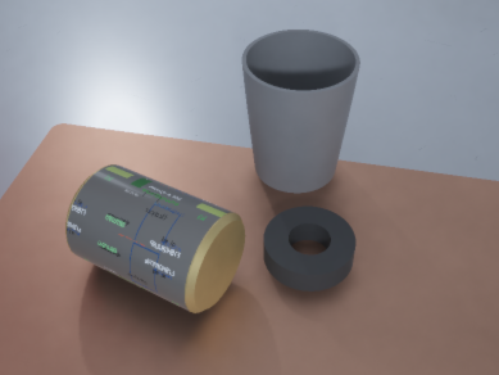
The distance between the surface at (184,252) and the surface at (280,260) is 3.4 inches.
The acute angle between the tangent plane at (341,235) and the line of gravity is 90 degrees.
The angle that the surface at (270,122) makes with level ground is 85 degrees.
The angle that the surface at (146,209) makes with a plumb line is 77 degrees.
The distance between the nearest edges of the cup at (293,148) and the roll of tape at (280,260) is 1.3 inches.
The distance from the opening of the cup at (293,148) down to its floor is 4.2 inches.
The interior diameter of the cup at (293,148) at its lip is 3.3 inches.
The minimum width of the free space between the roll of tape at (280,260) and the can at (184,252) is 0.7 inches.
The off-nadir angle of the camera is 47 degrees.
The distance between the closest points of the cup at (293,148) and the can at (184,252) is 3.1 inches.
